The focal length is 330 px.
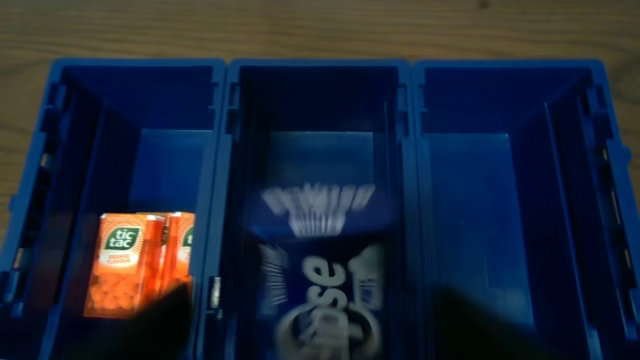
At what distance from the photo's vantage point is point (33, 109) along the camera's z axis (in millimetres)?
267

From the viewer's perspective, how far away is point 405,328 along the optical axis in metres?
0.15

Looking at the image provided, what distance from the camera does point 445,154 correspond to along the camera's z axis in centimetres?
24.0

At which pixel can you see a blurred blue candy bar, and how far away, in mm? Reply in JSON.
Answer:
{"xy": [320, 290], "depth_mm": 184}

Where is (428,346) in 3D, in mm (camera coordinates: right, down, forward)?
(46, 68, 136)

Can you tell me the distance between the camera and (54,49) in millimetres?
282

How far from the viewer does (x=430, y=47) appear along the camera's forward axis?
272mm

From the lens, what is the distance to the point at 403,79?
6.79 inches

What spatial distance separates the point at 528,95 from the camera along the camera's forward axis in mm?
195

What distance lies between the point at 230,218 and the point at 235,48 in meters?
0.18

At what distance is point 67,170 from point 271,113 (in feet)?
0.40

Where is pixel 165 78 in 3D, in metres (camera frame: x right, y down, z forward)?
(-0.088, -0.061, 0.189)

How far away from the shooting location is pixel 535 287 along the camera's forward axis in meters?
0.21

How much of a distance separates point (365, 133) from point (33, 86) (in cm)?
27.9

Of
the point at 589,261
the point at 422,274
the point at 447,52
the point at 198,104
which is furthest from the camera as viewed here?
the point at 447,52

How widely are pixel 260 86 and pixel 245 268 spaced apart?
106 millimetres

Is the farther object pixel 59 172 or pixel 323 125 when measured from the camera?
pixel 323 125

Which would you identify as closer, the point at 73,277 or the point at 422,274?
the point at 422,274
